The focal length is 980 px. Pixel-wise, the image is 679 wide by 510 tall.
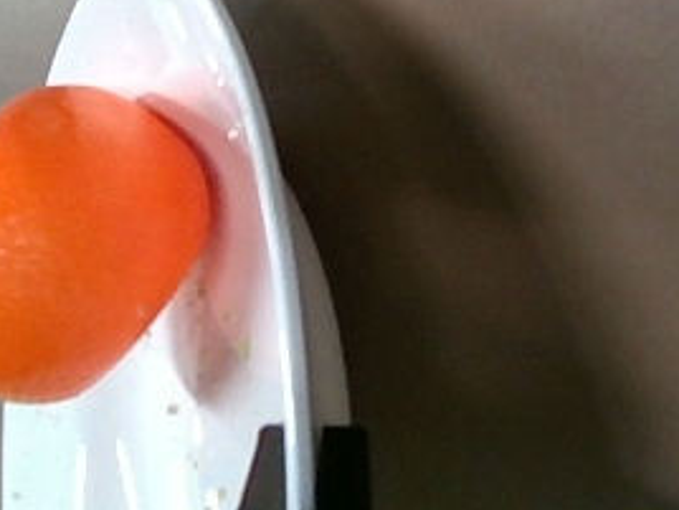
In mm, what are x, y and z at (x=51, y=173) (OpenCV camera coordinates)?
(-58, -17, 200)

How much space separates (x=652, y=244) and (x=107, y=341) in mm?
120

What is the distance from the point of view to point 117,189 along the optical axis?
0.667 feet

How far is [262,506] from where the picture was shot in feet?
0.46

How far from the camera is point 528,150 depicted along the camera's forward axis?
0.15 metres

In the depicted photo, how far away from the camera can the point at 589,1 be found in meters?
0.14

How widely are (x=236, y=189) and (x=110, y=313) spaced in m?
0.04

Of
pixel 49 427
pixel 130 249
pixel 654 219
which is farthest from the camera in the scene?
pixel 49 427

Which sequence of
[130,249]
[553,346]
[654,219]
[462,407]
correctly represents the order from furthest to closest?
[130,249] > [462,407] > [553,346] > [654,219]

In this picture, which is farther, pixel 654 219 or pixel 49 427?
pixel 49 427

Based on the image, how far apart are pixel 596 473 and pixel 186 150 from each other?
112mm

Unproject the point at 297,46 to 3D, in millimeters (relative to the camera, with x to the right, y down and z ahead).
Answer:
(-9, -44, 205)

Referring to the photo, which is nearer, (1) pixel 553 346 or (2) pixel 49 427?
(1) pixel 553 346

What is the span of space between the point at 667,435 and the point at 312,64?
0.333 ft

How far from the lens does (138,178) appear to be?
0.21m

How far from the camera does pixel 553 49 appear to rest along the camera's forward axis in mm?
144

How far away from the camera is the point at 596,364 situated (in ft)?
0.50

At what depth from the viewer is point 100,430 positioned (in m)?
0.29

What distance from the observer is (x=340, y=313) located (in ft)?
0.70

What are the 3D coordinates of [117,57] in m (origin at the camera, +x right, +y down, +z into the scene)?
(-0.053, -0.047, 0.233)

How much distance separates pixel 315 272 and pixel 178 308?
9.2 cm

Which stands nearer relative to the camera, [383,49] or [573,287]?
[573,287]

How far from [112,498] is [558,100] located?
0.19m
